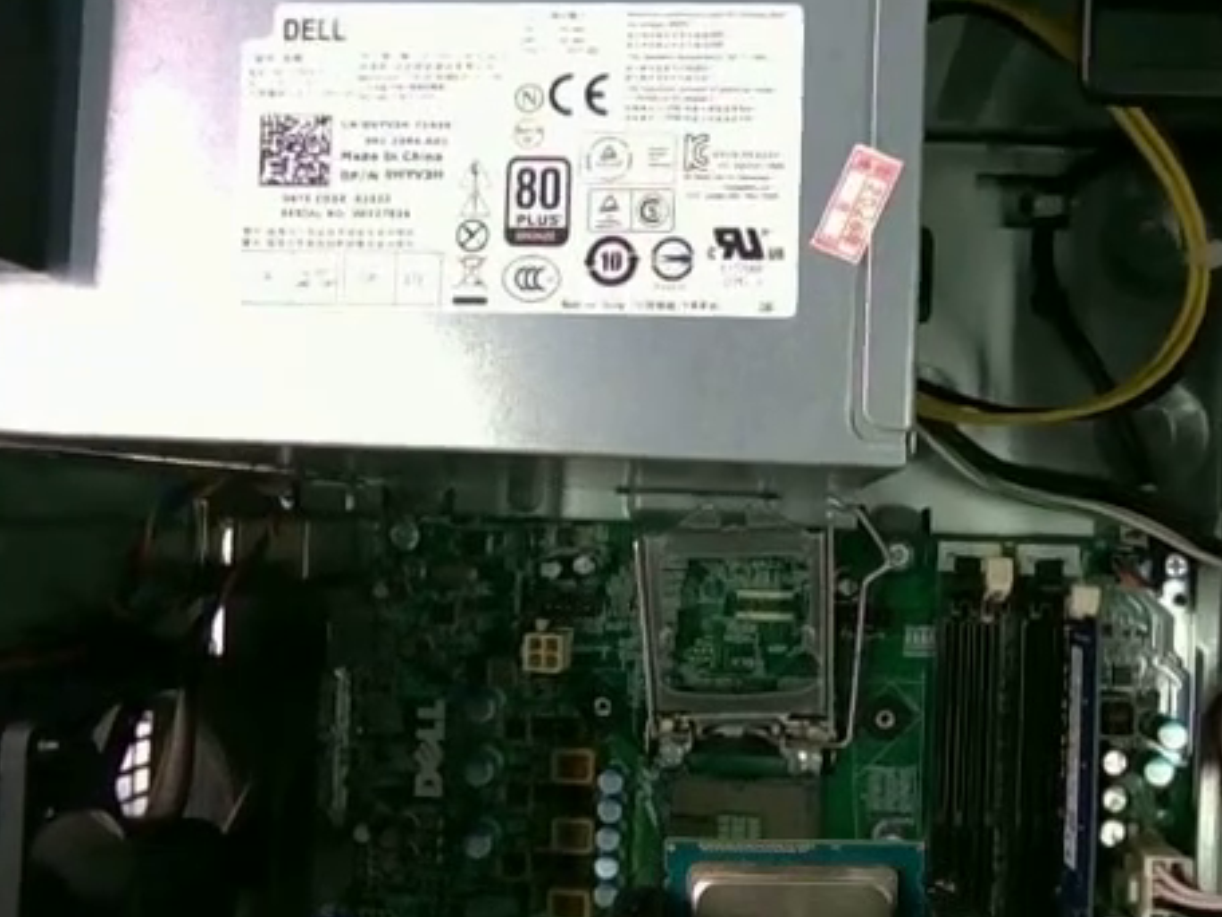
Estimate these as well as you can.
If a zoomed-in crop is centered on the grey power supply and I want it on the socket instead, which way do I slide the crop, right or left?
Right.
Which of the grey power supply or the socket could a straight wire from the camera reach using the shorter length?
The grey power supply.
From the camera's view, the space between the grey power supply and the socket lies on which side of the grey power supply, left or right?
Right.
